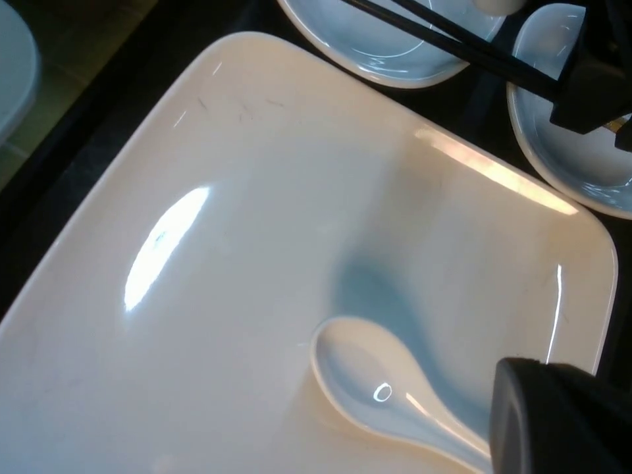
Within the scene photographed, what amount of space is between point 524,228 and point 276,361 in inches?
5.76

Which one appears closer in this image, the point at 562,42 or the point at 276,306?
the point at 276,306

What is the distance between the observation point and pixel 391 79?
11.82 inches

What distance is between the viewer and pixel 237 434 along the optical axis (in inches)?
9.44

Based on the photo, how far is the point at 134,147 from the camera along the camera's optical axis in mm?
265

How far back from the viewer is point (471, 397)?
10.53 inches

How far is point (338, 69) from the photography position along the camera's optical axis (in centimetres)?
30.3

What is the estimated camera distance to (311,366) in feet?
0.84

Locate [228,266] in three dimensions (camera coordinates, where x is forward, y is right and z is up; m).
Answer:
(0.262, -0.039, -0.013)

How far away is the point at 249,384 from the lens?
24.7 cm

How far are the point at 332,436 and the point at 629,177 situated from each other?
21.8cm

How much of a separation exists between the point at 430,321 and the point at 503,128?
4.80 inches

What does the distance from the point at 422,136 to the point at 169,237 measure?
0.456 ft

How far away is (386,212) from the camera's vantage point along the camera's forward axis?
29.1 cm

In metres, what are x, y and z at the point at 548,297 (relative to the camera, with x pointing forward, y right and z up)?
(0.294, 0.115, -0.030)

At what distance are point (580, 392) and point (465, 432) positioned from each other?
184mm

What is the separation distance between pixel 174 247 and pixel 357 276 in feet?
0.28

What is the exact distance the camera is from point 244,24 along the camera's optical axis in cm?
30.7

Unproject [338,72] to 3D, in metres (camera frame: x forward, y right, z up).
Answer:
(0.303, 0.012, 0.084)

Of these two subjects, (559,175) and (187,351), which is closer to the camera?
(187,351)

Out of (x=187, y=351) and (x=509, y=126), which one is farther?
(x=509, y=126)
